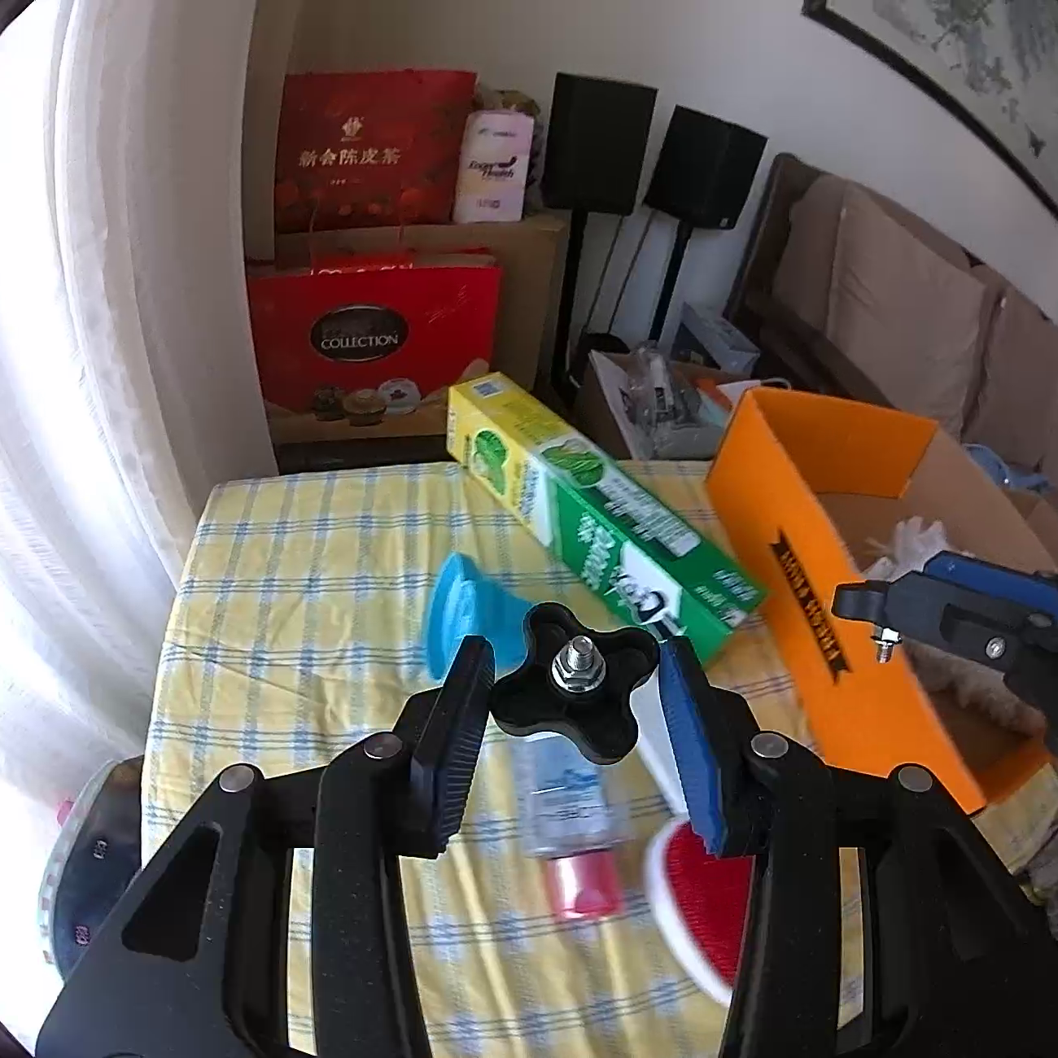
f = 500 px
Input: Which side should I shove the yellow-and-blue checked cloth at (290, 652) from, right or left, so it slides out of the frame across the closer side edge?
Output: right
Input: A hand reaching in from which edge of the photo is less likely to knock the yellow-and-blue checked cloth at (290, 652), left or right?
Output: right
